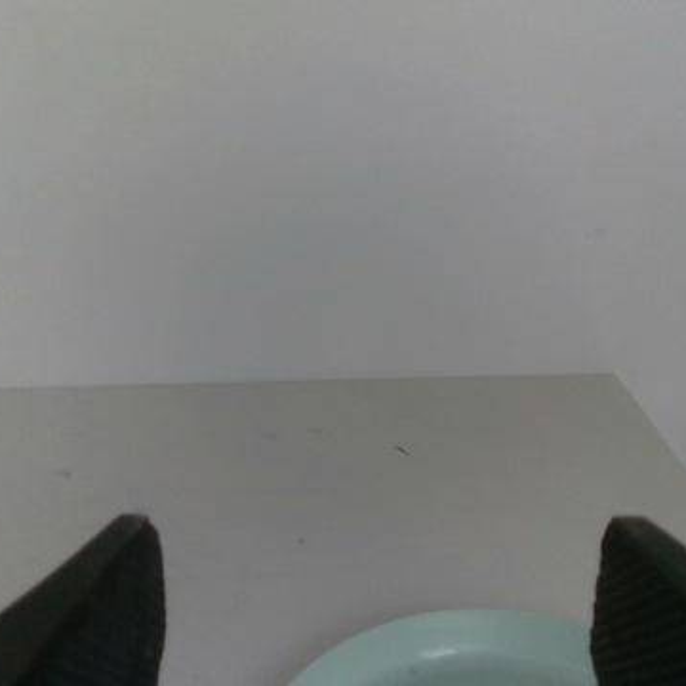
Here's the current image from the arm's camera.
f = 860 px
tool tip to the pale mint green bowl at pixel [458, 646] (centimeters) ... 27.0
